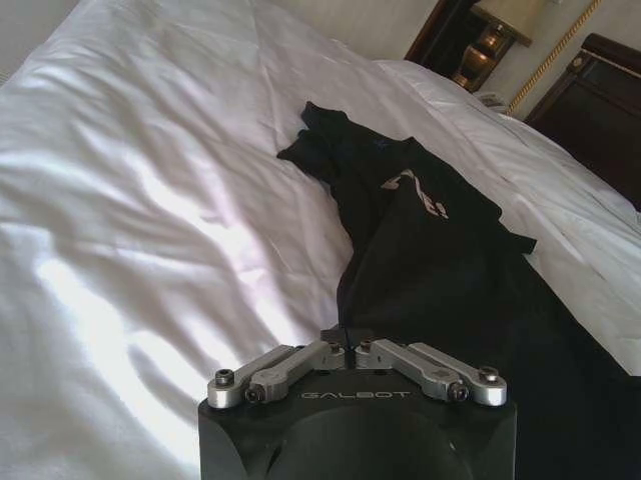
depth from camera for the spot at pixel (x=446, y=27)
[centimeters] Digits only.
344.2
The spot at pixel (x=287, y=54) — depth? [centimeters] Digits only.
96.3
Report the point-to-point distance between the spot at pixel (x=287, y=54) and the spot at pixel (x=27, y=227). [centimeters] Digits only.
83.2
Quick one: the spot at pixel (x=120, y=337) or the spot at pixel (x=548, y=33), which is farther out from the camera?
spot at pixel (x=548, y=33)
